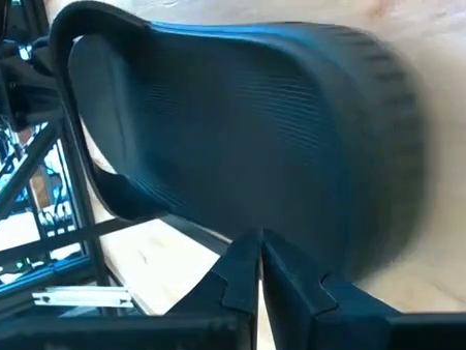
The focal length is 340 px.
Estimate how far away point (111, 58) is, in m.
0.183
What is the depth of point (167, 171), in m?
0.187
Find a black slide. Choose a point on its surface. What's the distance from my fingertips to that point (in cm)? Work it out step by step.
Where the fingertips would meet: pixel (267, 243), depth ≈ 10.9 cm
Black slide: pixel (252, 119), depth ≈ 13.0 cm
Forward = object depth - fingertip depth = 13.0 - 10.9 = 2.1 cm
Right of the fingertips ≈ -0.4 cm
Down from the fingertips ≈ -4.4 cm
Distance = √(forward² + right² + down²) = √(2.1² + (-0.4)² + (-4.4)²) = 4.9 cm
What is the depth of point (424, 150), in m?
0.101
